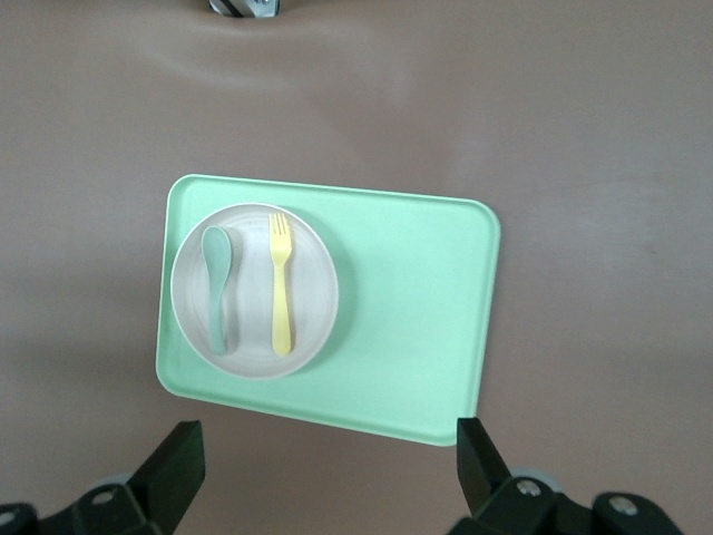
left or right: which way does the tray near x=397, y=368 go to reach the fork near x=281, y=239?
left
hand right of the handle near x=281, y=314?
yep
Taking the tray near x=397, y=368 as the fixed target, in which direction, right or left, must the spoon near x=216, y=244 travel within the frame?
right
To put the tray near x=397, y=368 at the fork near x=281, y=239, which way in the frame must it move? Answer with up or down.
up
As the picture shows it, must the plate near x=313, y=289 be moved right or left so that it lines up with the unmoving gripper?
right
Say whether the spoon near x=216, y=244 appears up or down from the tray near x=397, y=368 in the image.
up
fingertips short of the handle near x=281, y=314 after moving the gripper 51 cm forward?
nope
